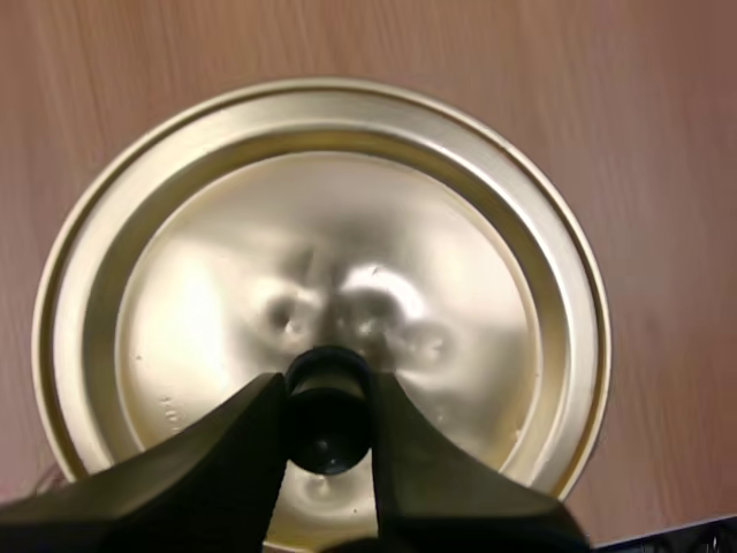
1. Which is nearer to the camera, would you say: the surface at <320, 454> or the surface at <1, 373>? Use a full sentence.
Looking at the surface at <320, 454> and the surface at <1, 373>, what sits nearer the lens is the surface at <320, 454>.
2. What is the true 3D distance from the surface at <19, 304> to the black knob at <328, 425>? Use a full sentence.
The distance separating the surface at <19, 304> and the black knob at <328, 425> is roughly 8.7 in.
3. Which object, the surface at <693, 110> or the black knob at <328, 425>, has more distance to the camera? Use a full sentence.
Of the surface at <693, 110> and the black knob at <328, 425>, the camera is farther from the surface at <693, 110>.
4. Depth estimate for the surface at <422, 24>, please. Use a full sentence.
The camera sees the surface at <422, 24> at a depth of 9.6 in.
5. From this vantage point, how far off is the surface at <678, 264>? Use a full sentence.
The surface at <678, 264> sits 10.1 in from the camera.
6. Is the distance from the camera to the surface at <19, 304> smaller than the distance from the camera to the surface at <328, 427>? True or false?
False.
